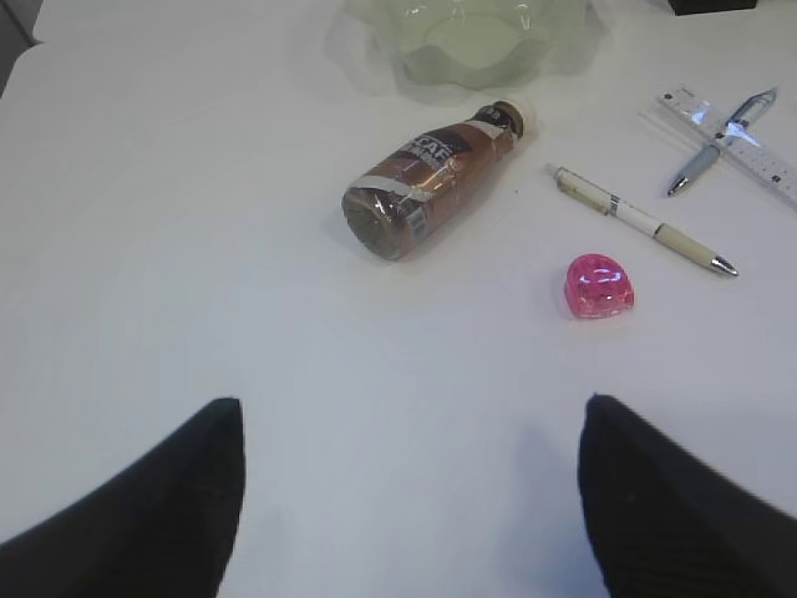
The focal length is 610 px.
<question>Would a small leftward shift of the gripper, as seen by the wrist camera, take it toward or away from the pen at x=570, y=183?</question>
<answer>away from</answer>
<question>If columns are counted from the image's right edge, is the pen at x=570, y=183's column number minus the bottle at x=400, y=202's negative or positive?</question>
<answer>negative</answer>
